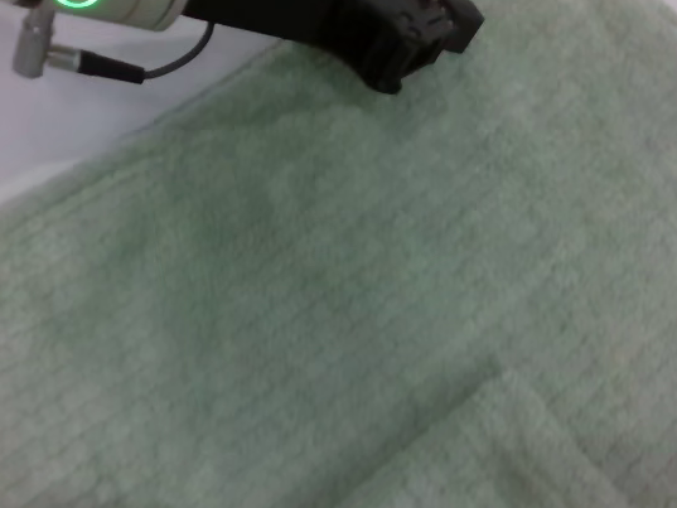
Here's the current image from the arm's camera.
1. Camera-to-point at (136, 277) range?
About 303 mm.
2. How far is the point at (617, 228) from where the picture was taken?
About 330 mm.
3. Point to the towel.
(291, 285)
